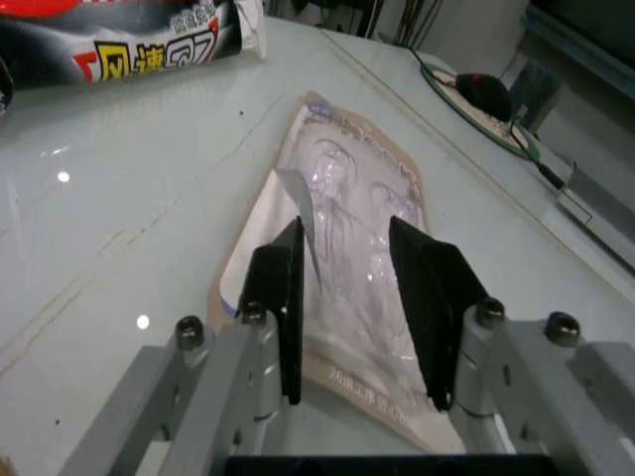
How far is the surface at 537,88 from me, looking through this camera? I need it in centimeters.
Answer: Roughly 144.1 cm.
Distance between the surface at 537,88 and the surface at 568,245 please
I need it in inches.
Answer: Roughly 57.3 in.
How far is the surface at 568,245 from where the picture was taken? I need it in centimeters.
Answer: Roughly 30.5 cm.
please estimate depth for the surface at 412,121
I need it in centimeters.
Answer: Roughly 33.0 cm.
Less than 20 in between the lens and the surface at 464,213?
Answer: Yes.
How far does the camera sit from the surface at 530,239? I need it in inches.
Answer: Roughly 10.8 in.
